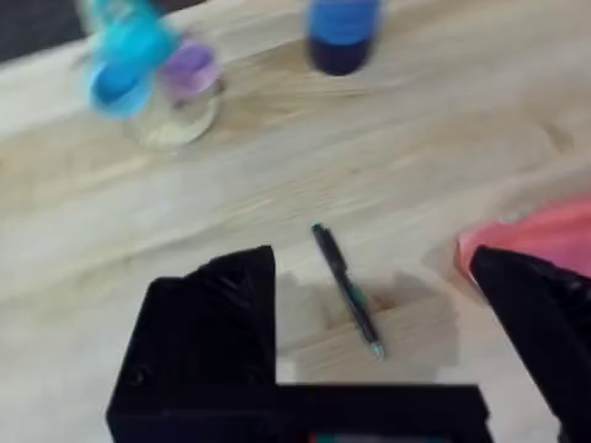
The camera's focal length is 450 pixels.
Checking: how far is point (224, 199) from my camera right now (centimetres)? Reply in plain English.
Along the camera's viewing axis, point (224, 199) is 48.1 centimetres out.
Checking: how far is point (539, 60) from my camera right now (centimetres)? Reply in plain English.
Along the camera's viewing axis, point (539, 60) is 50.5 centimetres out.
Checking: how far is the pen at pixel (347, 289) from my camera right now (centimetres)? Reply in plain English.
Along the camera's viewing axis, the pen at pixel (347, 289) is 44.7 centimetres out.
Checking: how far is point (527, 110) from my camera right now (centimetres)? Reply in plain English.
Along the camera's viewing axis, point (527, 110) is 49.1 centimetres out.
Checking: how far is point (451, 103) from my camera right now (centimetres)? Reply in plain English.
Along the camera's viewing axis, point (451, 103) is 49.7 centimetres out.
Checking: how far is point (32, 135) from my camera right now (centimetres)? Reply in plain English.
Along the camera's viewing axis, point (32, 135) is 51.0 centimetres out.
